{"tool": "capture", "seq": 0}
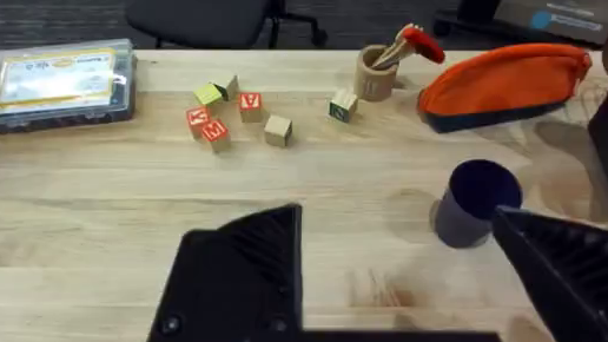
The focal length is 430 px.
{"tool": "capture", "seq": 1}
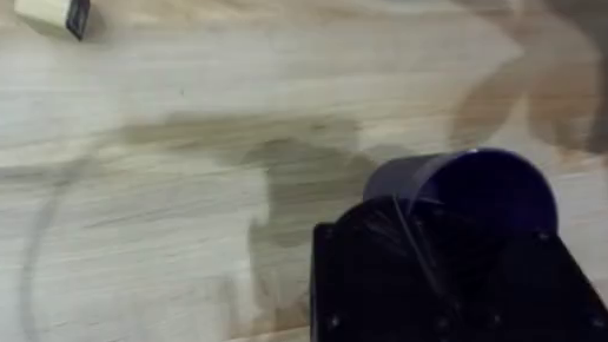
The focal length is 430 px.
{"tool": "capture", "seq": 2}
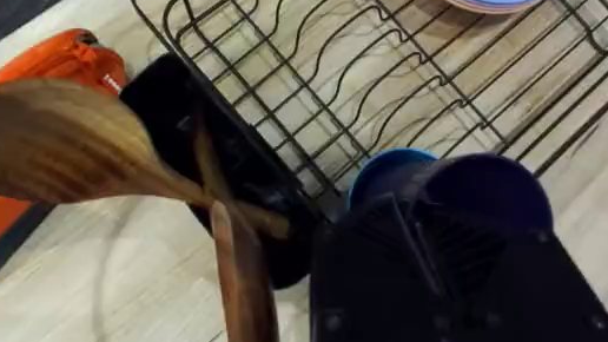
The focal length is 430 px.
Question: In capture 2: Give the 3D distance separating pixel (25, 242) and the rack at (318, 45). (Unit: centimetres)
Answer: 31 centimeters.

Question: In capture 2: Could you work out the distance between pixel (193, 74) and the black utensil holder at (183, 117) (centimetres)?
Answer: 7 centimeters.

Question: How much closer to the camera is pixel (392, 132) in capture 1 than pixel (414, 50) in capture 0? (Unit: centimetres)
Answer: 24 centimeters.

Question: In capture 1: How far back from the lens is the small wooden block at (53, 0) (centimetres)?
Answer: 27 centimeters.

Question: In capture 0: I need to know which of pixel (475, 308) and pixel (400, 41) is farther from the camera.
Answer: Pixel (400, 41).

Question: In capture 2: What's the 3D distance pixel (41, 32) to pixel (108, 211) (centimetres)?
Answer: 17 centimeters.

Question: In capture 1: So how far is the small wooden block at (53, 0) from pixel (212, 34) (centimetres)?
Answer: 10 centimeters.

